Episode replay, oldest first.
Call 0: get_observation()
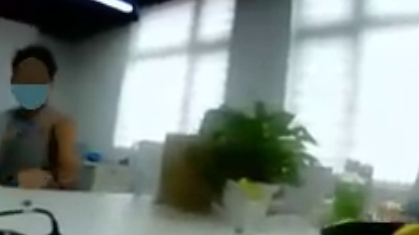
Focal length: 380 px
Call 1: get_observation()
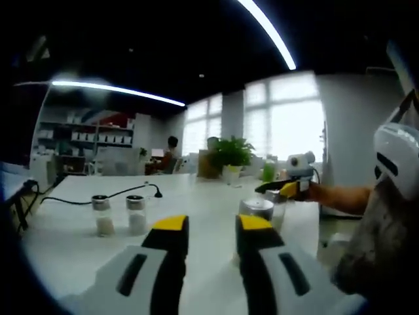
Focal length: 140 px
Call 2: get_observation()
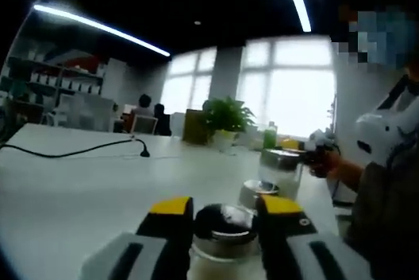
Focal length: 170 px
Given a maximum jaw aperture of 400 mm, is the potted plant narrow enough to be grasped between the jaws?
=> Yes
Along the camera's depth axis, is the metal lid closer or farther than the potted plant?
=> Closer
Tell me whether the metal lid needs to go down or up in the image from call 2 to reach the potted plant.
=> Up
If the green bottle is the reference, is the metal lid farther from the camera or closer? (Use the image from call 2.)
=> Closer
